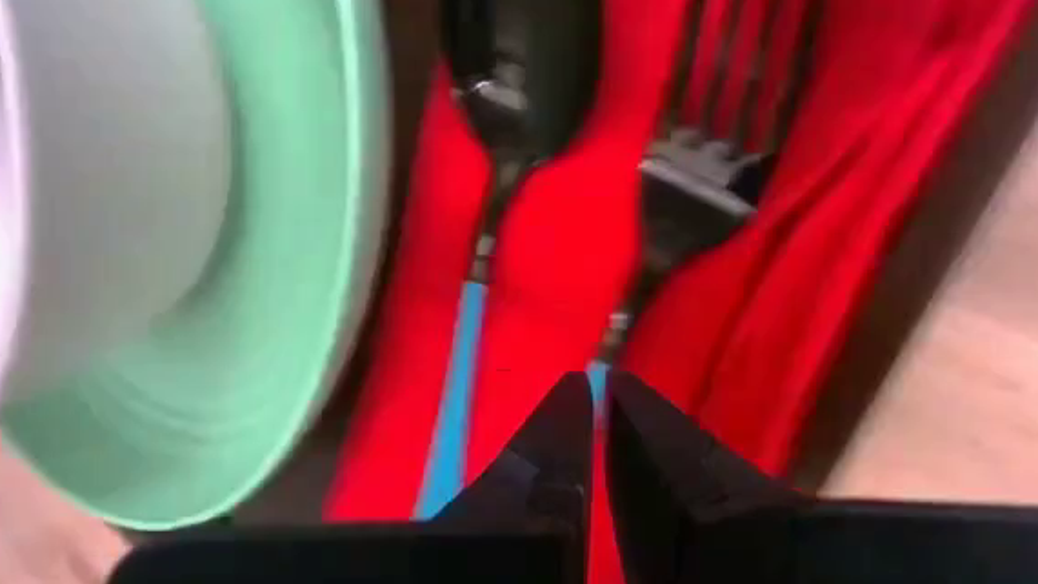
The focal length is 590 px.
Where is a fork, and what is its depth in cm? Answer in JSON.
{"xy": [704, 171], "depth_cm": 11.2}
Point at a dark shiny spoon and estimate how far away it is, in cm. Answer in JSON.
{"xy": [519, 8], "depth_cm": 11.8}
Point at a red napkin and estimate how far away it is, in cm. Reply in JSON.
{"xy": [737, 339], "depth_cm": 11.5}
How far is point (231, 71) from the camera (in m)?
0.16
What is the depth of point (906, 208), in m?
0.10
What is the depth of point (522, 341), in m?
0.14
